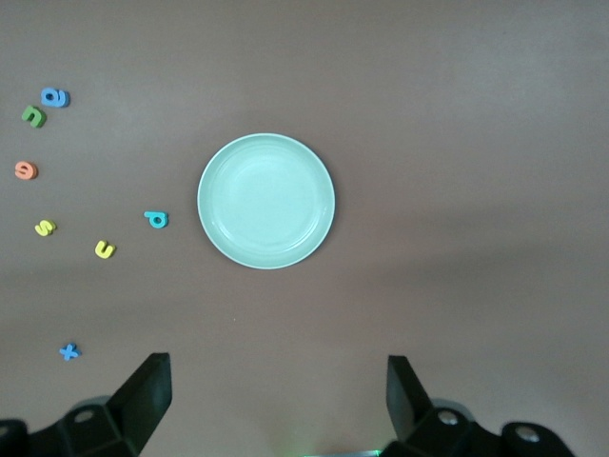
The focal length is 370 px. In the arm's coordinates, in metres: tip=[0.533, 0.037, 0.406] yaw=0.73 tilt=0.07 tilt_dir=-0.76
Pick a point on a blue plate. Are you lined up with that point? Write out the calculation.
Blue plate: at (265, 199)
Where the gripper would land: (295, 218)
Error right in the picture ≈ -0.046 m
Error up in the picture ≈ 0.030 m
Picture right, in the arm's axes = (cos(yaw), sin(yaw)) = (cos(0.73), sin(0.73)) = (0.745, 0.667)
Picture up, in the arm's axes = (-sin(yaw), cos(yaw)) = (-0.667, 0.745)
Move = error right · picture right + error up · picture up = -0.046 · (0.745, 0.667) + 0.030 · (-0.667, 0.745) = (-0.054, -0.008) m
Goal = tip + move = (0.533, 0.037) + (-0.054, -0.008) = (0.479, 0.029) m
Distance to move = √((-0.054)² + (-0.008)²) = 0.055 m
Lined up (within 0.02 m)? 0.055 ≥ 0.02, so no
